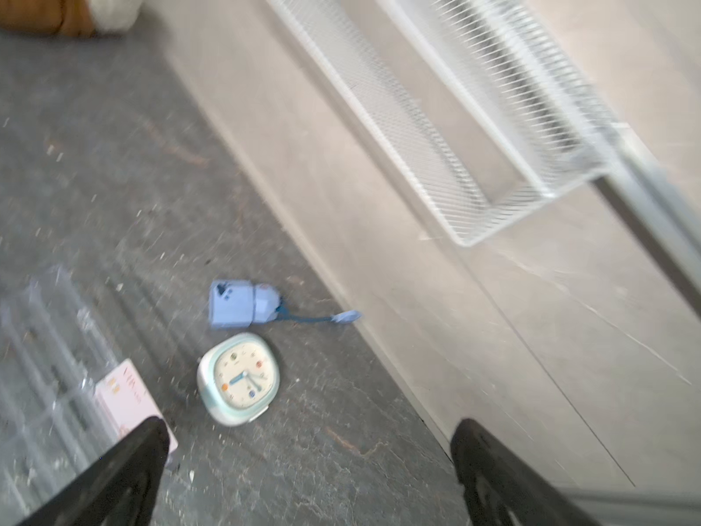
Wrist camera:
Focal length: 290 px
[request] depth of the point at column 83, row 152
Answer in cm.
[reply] 39.0
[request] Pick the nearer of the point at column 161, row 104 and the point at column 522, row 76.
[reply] point at column 522, row 76
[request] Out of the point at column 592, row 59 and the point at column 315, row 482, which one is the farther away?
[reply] point at column 315, row 482
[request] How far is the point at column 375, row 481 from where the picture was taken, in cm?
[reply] 46.2
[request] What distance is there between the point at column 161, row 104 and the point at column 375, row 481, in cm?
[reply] 71.4
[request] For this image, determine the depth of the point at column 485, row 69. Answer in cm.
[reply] 32.9
